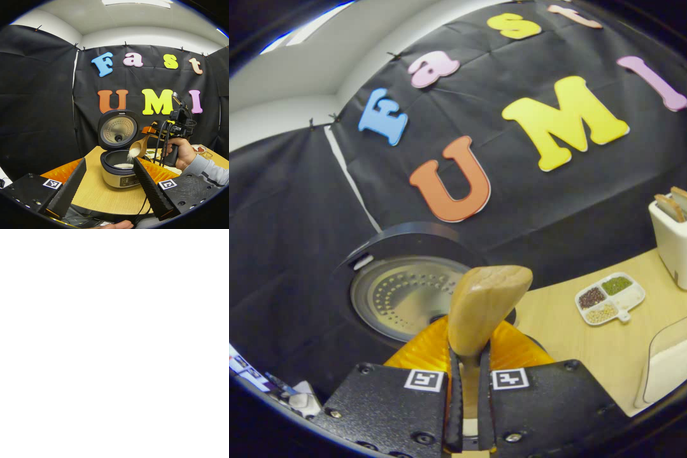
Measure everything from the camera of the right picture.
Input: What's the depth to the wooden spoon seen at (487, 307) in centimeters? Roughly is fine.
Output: About 9 cm.
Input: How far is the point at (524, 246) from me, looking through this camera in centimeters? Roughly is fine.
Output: About 68 cm.
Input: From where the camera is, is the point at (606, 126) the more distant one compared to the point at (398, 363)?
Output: Yes.
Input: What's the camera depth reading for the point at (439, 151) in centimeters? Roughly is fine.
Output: About 72 cm.
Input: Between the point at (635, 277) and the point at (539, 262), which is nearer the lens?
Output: The point at (635, 277).
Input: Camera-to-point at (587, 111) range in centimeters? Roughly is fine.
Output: About 46 cm.
